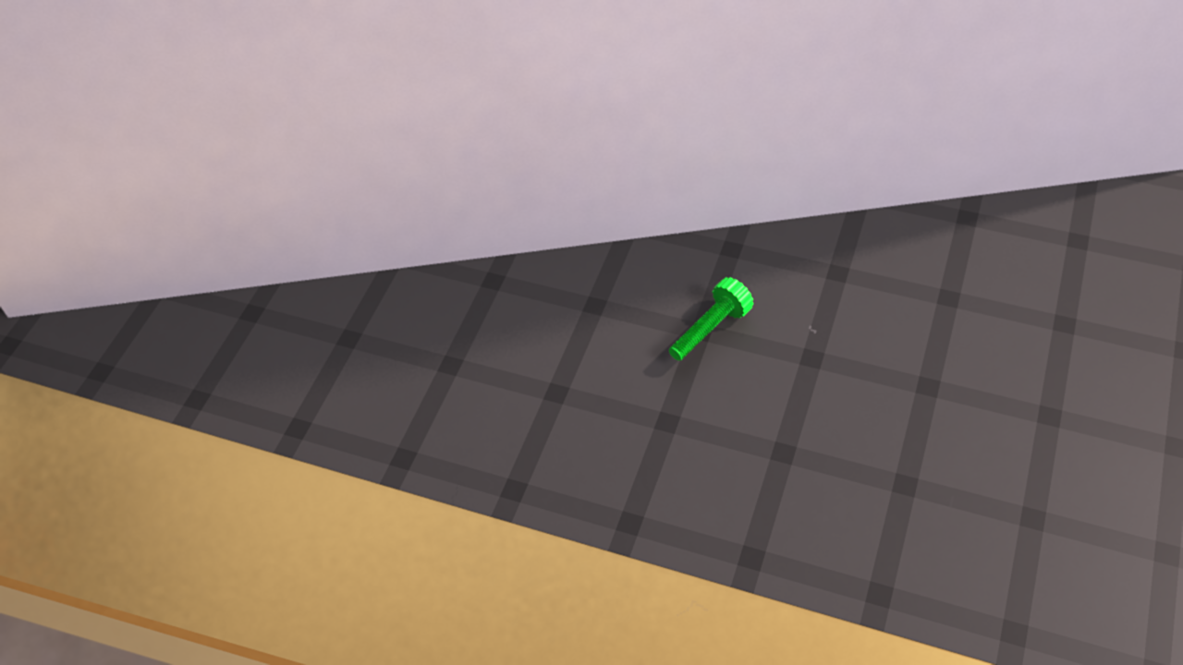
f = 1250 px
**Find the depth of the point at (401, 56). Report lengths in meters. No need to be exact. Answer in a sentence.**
The point at (401, 56) has a depth from the camera of 0.33 meters.

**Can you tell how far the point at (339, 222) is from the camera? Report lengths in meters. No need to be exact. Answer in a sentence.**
The point at (339, 222) lies at roughly 0.37 meters from the camera.

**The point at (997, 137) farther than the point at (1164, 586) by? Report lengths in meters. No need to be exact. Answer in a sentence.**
The distance from the camera to the point at (997, 137) exceeds that to the point at (1164, 586) by 0.06 meters.

